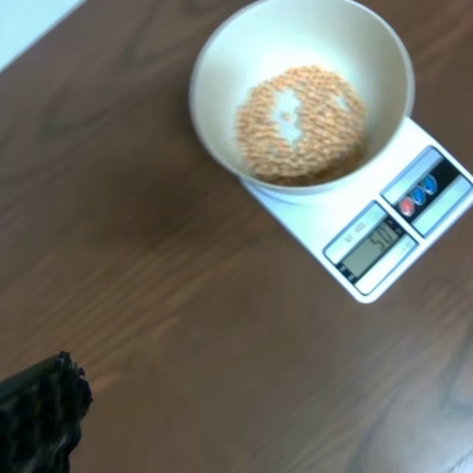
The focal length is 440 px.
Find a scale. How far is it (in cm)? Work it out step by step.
Location: (367, 227)
Edges: (304, 246), (421, 128)
Size in pixels = sqrt((421 - 304)^2 + (246 - 128)^2) = 166 px
Actual size ≈ 15.2 cm
Depth = focal length * actual size / size in pixels = 440 * 15.2 / 166 = 40.3 cm
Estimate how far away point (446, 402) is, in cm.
36.3
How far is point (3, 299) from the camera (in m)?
0.42
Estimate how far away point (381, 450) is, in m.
0.36
